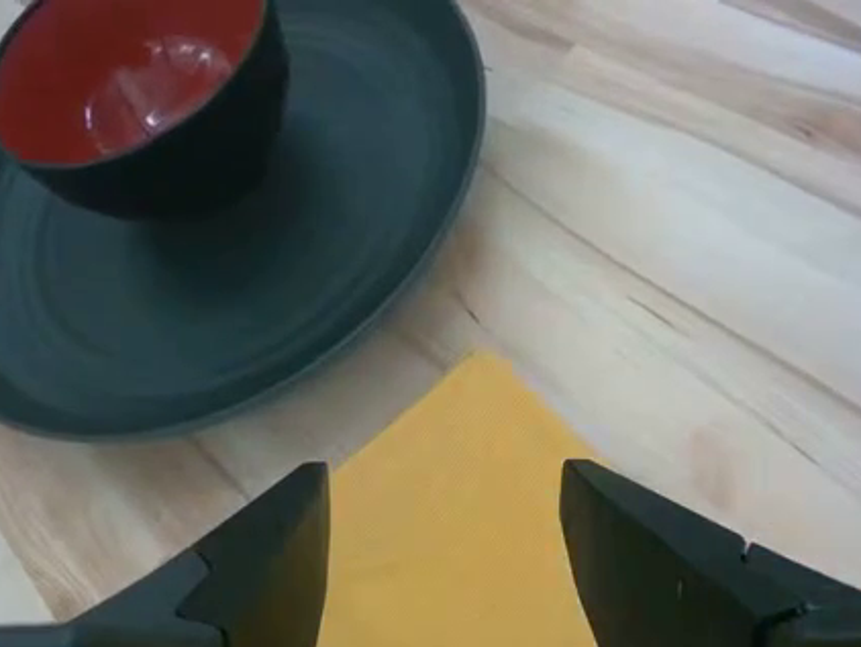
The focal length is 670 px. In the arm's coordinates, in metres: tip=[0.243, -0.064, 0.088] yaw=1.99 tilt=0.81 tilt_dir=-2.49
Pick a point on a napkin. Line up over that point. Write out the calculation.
Napkin: pixel (441, 533)
Going straight down, the gripper lands at: (494, 564)
Error right in the picture ≈ -0.015 m
Error up in the picture ≈ 0.009 m
Picture right, in the arm's axes = (cos(yaw), sin(yaw)) = (cos(1.99), sin(1.99)) = (-0.407, 0.913)
Picture up, in the arm's axes = (-sin(yaw), cos(yaw)) = (-0.913, -0.407)
Move = error right × picture right + error up × picture up = -0.015 × (-0.407, 0.913) + 0.009 × (-0.913, -0.407) = (-0.002, -0.017) m
Goal = tip + move = (0.243, -0.064) + (-0.002, -0.017) = (0.241, -0.081) m
Length of the move = √((-0.002)² + (-0.017)²) = 0.017 m
Lined up already (within 0.02 m)? 0.017 < 0.02, so yes
